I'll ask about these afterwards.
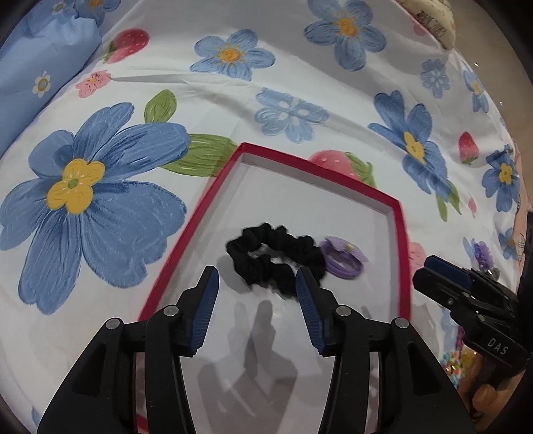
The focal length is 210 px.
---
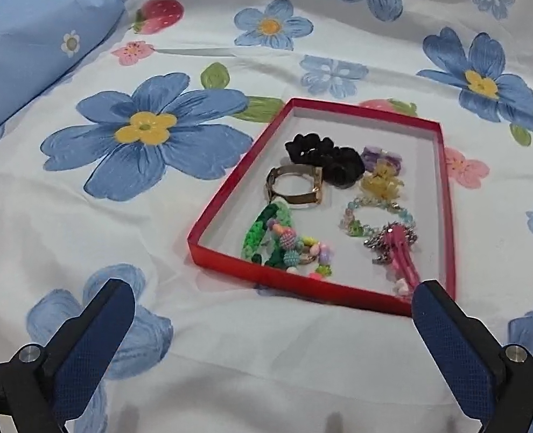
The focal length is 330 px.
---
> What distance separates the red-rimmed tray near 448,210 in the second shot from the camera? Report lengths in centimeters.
Around 28 cm.
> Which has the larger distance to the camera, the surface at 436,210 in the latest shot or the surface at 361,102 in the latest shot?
That's the surface at 361,102 in the latest shot.
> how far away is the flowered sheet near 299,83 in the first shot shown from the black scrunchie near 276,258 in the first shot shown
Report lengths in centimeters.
Around 31 cm.
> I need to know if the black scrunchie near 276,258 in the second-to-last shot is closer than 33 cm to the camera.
yes
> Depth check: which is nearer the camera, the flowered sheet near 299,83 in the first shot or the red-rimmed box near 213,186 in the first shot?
The nearer one is the red-rimmed box.
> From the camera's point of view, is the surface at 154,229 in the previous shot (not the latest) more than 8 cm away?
yes
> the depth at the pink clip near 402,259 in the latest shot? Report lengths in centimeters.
It's 25 cm away.
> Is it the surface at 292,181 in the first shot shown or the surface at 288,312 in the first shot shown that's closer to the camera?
The nearer one is the surface at 288,312 in the first shot shown.
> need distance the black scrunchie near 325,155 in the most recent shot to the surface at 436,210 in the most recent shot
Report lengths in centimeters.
I'd say 14 cm.
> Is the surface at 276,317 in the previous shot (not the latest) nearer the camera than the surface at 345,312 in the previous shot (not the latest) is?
no
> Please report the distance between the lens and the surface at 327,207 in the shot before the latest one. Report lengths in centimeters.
Somewhere near 22 cm.
